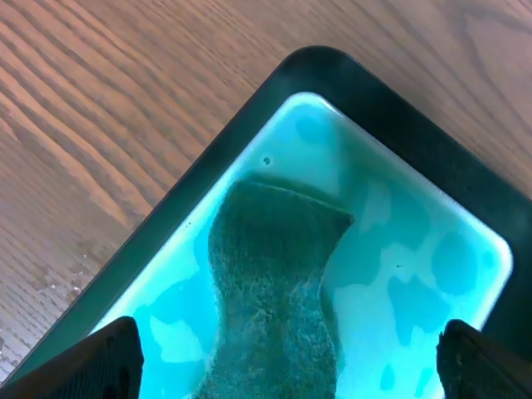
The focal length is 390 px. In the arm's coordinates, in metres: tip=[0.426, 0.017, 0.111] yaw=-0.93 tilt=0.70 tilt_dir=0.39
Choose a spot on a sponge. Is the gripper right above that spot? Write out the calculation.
Sponge: pixel (270, 304)
Going straight down, the gripper lands at: (248, 315)
Gap right in the image ≈ 0.009 m
Gap up in the image ≈ 0.006 m
Image right, in the arm's axes = (cos(yaw), sin(yaw)) = (cos(-0.93), sin(-0.93)) = (0.598, -0.802)
Image up, in the arm's axes = (-sin(yaw), cos(yaw)) = (0.802, 0.598)
Move = gap right × image right + gap up × image up = 0.009 × (0.598, -0.802) + 0.006 × (0.802, 0.598) = (0.010, -0.004) m
Target = tip + move = (0.426, 0.017) + (0.010, -0.004) = (0.436, 0.013) m
Length of the move = √(0.010² + (-0.004)²) = 0.011 m
Lined up (within 0.02 m)? 0.011 < 0.02, so yes
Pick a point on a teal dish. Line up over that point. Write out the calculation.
Teal dish: pixel (506, 225)
Going straight down, the gripper lands at: (248, 315)
Gap right in the image ≈ 0.146 m
Gap up in the image ≈ 0.048 m
Image right, in the arm's axes = (cos(yaw), sin(yaw)) = (cos(-0.93), sin(-0.93)) = (0.598, -0.802)
Image up, in the arm's axes = (-sin(yaw), cos(yaw)) = (0.802, 0.598)
Move = gap right × image right + gap up × image up = 0.146 × (0.598, -0.802) + 0.048 × (0.802, 0.598) = (0.126, -0.088) m
Target = tip + move = (0.426, 0.017) + (0.126, -0.088) = (0.552, -0.071) m
Length of the move = √(0.126² + (-0.088)²) = 0.154 m
Already lined up (within 0.02 m)? 0.154 ≥ 0.02, so no
